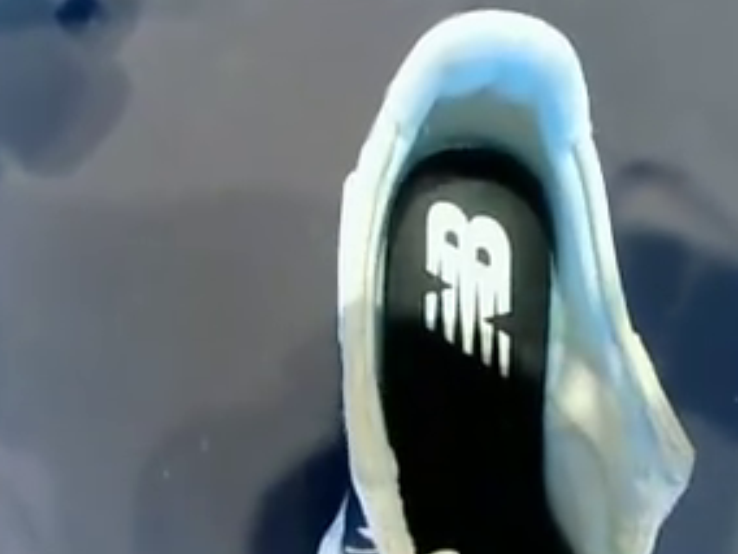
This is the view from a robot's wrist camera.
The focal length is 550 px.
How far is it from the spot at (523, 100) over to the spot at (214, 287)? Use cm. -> 14.9
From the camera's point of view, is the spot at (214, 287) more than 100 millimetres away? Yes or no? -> Yes.
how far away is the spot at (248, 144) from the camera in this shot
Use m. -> 0.243
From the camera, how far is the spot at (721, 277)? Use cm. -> 22.4
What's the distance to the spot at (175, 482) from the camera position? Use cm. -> 21.2
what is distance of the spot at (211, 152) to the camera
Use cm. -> 24.3
